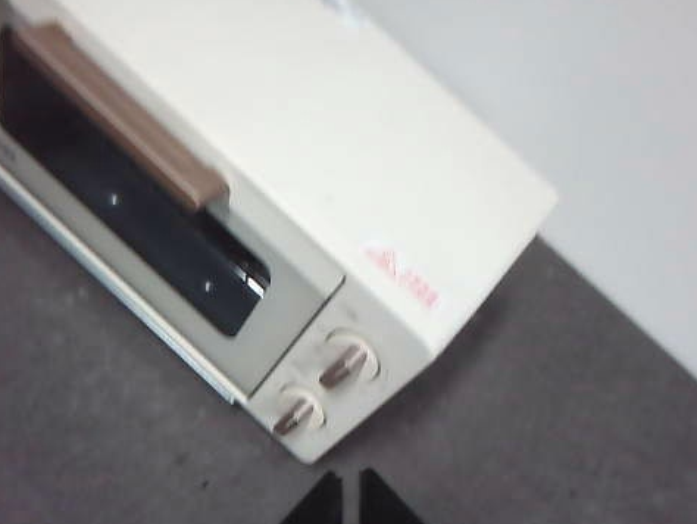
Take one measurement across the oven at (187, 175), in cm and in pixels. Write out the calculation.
Physical size ≈ 25.4 cm
Endpoints: (94, 275), (340, 13)
Size in the image = √((340 - 94)² + (275 - 13)²) = 359 px
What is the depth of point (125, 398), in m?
0.471
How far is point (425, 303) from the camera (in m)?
0.356
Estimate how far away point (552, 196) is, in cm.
47.2
